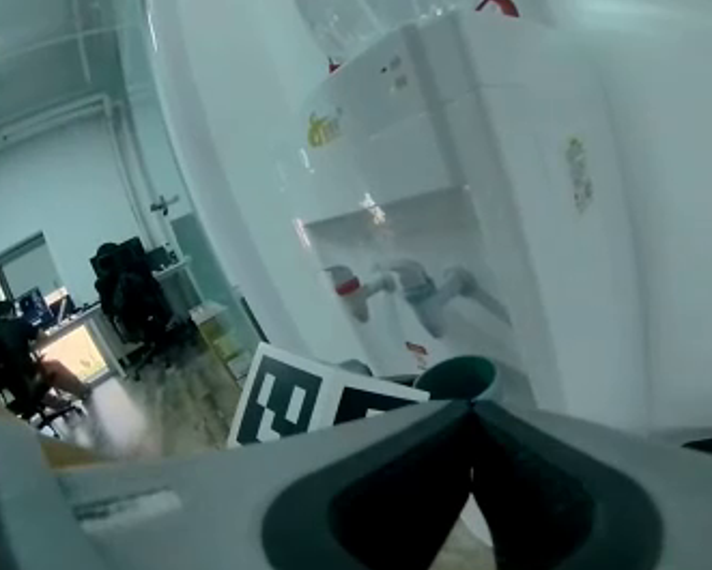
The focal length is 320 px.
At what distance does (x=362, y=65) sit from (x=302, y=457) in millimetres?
210

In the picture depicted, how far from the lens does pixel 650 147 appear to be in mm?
240

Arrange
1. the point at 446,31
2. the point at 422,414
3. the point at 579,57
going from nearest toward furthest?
the point at 422,414 → the point at 446,31 → the point at 579,57

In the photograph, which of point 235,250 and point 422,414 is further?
point 235,250

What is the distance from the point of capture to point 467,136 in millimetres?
153

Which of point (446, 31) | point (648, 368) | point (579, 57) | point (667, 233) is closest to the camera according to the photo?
point (446, 31)

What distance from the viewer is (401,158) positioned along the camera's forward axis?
197 mm

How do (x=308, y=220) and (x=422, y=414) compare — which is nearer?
(x=422, y=414)

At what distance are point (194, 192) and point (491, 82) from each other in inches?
30.69

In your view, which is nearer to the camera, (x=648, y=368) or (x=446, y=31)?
(x=446, y=31)

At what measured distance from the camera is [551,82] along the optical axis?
0.585 feet

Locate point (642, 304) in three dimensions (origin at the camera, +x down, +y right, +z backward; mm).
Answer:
(42, 384, -333)

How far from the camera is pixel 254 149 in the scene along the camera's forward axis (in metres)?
0.79

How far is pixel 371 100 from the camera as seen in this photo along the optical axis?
19.4 centimetres

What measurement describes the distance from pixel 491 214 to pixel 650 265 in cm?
32.4

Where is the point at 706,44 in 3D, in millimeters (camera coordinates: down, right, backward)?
(-242, 330, -139)

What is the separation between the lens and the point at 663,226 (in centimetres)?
26.7

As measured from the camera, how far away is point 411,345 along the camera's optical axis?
38.7cm

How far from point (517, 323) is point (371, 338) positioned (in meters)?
0.27

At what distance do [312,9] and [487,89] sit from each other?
263 millimetres

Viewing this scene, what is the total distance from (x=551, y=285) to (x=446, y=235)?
93 mm

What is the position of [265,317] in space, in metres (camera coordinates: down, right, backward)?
(0.083, -0.233, -0.883)

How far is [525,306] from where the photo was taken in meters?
0.18
